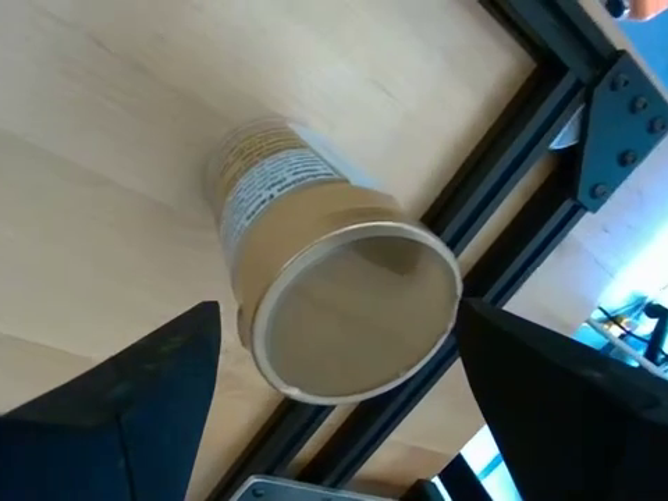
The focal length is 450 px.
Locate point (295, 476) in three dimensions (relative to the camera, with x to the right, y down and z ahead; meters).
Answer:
(-0.027, 0.156, 0.309)

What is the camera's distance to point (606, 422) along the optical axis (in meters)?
0.066

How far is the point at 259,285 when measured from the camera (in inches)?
4.39

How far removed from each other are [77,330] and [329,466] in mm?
187

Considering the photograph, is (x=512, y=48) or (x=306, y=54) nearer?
(x=306, y=54)

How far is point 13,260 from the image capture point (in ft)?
0.613

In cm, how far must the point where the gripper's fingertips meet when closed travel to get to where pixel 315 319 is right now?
1.2

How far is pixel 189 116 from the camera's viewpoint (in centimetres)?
18.5

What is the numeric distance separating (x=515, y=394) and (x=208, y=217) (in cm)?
15.9

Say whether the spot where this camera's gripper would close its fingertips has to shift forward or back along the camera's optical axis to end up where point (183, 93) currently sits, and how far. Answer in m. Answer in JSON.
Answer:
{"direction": "forward", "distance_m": 0.071}

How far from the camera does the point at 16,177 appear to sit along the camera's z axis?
172mm

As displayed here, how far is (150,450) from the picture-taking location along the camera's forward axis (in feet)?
0.217

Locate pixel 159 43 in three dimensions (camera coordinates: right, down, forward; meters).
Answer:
(-0.068, -0.080, 0.169)

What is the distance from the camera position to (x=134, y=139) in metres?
0.182

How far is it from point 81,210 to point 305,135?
0.340 feet

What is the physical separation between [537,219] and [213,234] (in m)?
0.177

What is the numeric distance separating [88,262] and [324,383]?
13.8 centimetres

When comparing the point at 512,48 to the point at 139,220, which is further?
the point at 512,48

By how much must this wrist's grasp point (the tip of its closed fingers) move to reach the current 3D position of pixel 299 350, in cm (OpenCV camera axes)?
(-0.9, 0.7, 1.0)

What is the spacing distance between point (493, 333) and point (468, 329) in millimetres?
11

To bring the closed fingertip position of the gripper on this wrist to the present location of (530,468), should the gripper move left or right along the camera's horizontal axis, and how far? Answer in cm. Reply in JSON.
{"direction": "right", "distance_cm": 3.5}

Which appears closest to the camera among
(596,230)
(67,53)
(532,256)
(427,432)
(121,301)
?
(67,53)

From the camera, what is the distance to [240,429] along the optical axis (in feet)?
0.922

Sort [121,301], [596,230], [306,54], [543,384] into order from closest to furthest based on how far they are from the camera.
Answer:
[543,384] < [306,54] < [121,301] < [596,230]

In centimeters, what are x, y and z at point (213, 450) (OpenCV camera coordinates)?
(-7.7, 12.8, 28.2)

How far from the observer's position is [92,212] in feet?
0.621

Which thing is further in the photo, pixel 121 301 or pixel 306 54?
pixel 121 301
